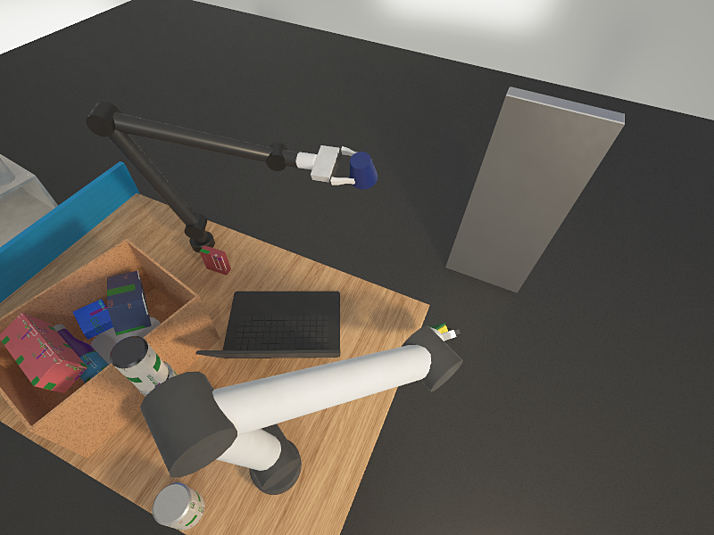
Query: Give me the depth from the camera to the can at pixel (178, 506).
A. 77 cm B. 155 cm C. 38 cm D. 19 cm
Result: A. 77 cm
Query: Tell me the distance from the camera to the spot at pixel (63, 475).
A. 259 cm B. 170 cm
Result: B. 170 cm
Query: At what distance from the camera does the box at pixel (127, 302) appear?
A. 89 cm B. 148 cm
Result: A. 89 cm
